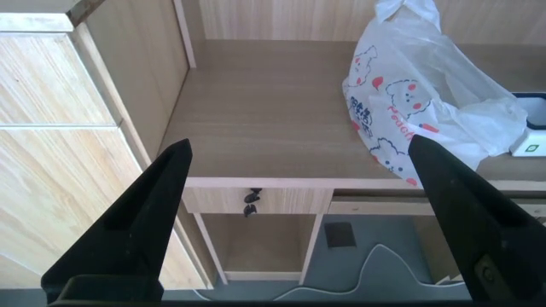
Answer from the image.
The 3D distance between the point at <175, 262> and the point at <34, 256> comes to 0.385 m.
The distance separating the point at <194, 118> and the point at <165, 184> is roughly 0.462 m.
The camera sees the point at <95, 148> at a depth of 0.414 m.
